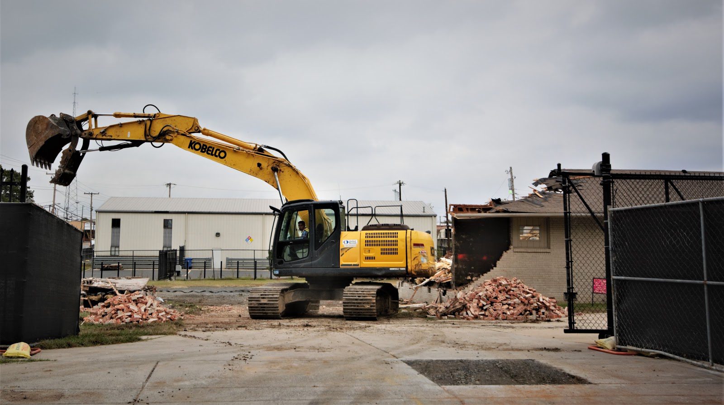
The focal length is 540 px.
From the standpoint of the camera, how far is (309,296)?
1405cm

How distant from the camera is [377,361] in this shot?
6.93 meters

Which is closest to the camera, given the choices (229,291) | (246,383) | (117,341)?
(246,383)

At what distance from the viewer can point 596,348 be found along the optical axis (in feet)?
25.9

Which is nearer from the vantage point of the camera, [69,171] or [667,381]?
[667,381]

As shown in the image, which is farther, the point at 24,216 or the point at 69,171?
the point at 69,171

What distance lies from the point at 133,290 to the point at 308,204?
20.1 feet

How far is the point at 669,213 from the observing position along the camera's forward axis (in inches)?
269

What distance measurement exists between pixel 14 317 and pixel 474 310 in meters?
10.4

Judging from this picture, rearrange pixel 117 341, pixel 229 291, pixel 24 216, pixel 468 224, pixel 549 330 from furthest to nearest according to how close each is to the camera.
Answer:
1. pixel 229 291
2. pixel 468 224
3. pixel 549 330
4. pixel 117 341
5. pixel 24 216

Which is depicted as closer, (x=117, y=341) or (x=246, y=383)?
(x=246, y=383)

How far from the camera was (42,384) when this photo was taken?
539cm

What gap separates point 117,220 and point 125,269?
9676 mm

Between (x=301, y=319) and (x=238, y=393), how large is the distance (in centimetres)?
862

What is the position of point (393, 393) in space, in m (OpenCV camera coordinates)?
(0.31, 1.87, 5.30)

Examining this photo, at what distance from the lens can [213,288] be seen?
26312 millimetres

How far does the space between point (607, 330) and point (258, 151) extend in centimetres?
931

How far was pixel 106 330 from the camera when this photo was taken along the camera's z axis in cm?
1025

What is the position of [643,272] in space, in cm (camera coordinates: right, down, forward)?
(374, 93, 718)

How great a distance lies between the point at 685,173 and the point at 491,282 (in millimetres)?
6091

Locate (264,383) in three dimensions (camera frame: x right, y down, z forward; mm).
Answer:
(-1019, 1889, 5641)

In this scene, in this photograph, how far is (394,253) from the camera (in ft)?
43.7

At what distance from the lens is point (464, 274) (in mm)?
17250
